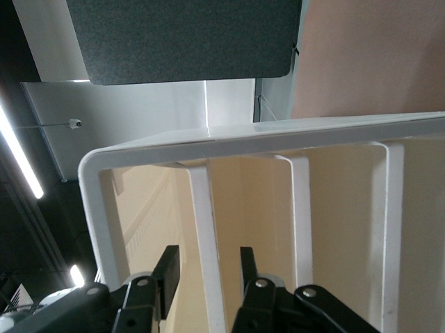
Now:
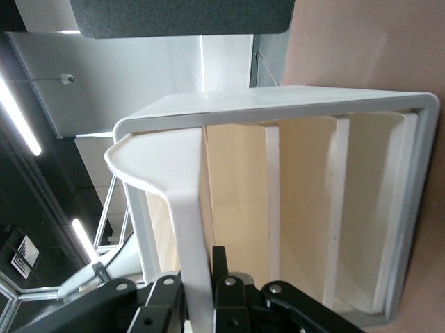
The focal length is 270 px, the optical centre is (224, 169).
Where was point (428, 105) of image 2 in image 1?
out of view
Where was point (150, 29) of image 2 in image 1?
[156, 75]
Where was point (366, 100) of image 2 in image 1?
[428, 120]
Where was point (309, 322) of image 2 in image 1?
on the gripper
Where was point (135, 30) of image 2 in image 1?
[142, 77]
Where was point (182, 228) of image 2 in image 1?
moved
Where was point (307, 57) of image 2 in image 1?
[320, 88]
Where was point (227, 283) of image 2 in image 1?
on the gripper
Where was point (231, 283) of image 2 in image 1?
on the gripper
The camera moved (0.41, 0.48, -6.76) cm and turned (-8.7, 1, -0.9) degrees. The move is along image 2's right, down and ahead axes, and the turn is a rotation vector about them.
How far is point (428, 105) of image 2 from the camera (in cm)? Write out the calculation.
In image 1: out of view, so can't triangulate
Depth: about 24.1 cm
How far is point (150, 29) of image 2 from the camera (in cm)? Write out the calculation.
In image 1: (156, 75)
Lens distortion: small
Without the rotation = (156, 75) rotated by (8.7, -1, 0.9) degrees = (148, 24)
Disparity in y = 24 - 29 = -5 px, too small to triangulate
Depth: about 247.1 cm
